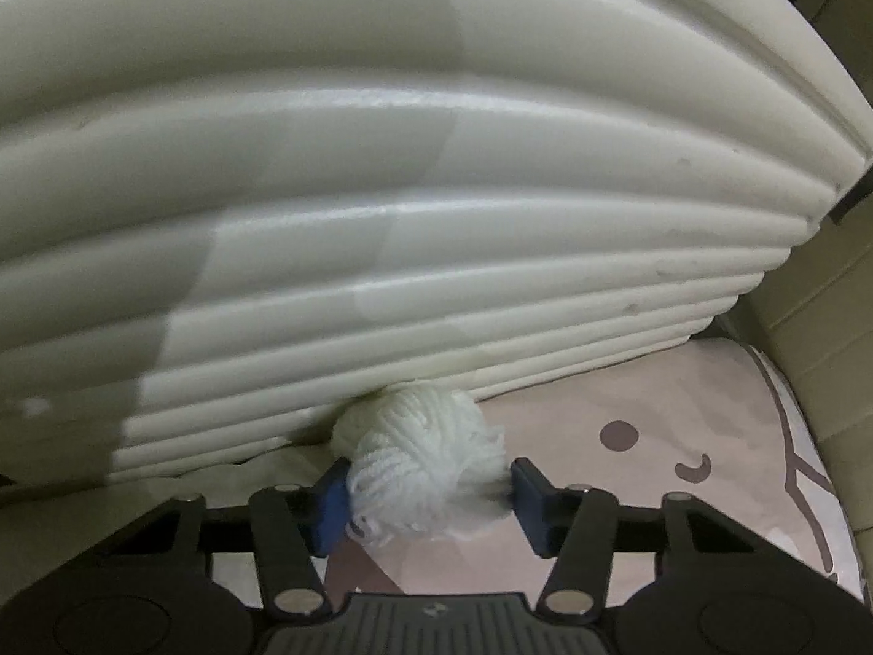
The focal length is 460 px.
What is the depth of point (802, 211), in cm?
15.1
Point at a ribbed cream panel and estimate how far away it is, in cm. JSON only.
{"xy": [374, 159], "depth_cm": 7.3}
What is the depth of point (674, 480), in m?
0.22
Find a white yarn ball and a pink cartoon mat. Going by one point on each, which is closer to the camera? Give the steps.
White yarn ball: at (424, 447), depth ≈ 13.4 cm
Pink cartoon mat: at (651, 436), depth ≈ 22.8 cm
Comparison: 13.4 < 22.8
Answer: white yarn ball
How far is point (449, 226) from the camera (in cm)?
9.8
